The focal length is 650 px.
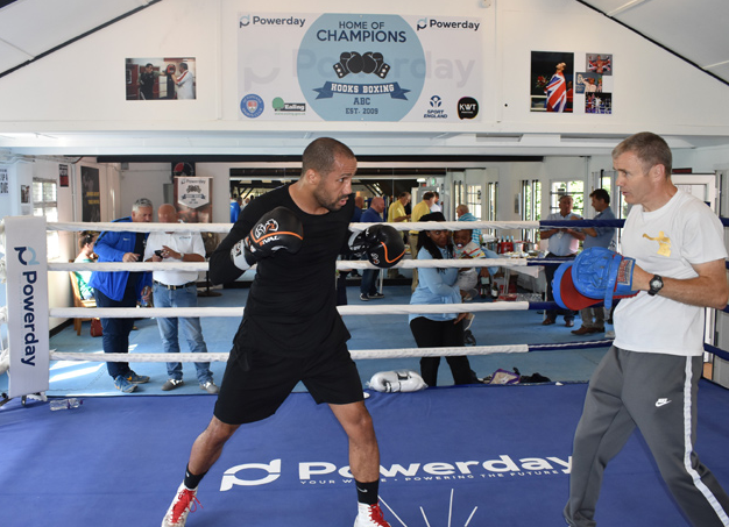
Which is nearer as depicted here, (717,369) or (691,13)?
(691,13)

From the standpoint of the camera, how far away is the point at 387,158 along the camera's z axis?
986cm

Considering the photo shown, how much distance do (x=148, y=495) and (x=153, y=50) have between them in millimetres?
2594

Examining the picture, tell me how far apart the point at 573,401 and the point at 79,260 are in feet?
16.9

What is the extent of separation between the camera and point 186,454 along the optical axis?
2.51 metres

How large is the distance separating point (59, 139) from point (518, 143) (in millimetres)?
3957

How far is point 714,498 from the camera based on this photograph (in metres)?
1.60

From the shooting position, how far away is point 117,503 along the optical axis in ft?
6.96

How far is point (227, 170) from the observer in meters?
10.0

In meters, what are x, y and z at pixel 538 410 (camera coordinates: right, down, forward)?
(0.80, 0.68, 2.98)

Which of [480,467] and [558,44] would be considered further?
[558,44]

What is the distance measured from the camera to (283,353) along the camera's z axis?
1898mm

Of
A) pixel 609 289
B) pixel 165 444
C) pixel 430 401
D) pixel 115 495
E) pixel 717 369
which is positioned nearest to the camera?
pixel 609 289

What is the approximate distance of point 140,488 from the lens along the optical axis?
223 cm

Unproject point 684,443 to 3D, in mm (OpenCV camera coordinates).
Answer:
(815, 460, 1643)

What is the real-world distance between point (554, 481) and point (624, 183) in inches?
44.2

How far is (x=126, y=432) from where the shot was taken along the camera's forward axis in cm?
274

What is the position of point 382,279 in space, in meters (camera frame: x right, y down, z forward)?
(0.30, 0.27, 10.58)

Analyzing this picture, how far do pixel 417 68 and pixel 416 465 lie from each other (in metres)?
2.43

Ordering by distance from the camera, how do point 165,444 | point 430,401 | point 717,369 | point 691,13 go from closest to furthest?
point 165,444 < point 430,401 < point 691,13 < point 717,369

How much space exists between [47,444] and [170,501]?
78cm

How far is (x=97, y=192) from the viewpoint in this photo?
8.74m

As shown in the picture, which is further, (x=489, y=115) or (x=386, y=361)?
(x=386, y=361)
